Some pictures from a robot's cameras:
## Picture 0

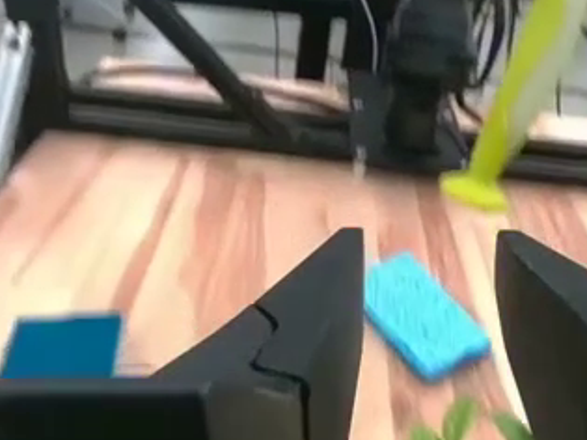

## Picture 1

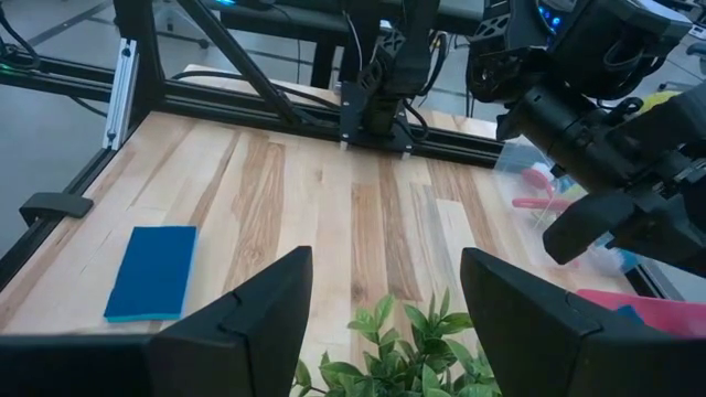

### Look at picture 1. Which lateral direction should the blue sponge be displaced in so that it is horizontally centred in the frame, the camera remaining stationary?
right

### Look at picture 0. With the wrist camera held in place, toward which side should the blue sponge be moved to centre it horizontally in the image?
left

